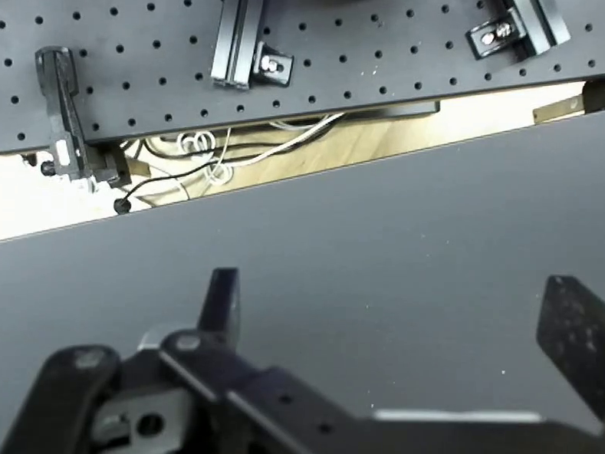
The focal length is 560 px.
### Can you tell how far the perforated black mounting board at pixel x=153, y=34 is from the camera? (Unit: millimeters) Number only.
501

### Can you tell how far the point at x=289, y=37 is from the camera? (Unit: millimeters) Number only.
509

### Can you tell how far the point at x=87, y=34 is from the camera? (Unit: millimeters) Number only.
496

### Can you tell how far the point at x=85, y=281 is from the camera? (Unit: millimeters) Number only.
474

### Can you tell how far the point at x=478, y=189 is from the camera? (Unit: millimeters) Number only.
495

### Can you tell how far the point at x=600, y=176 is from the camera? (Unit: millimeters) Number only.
502

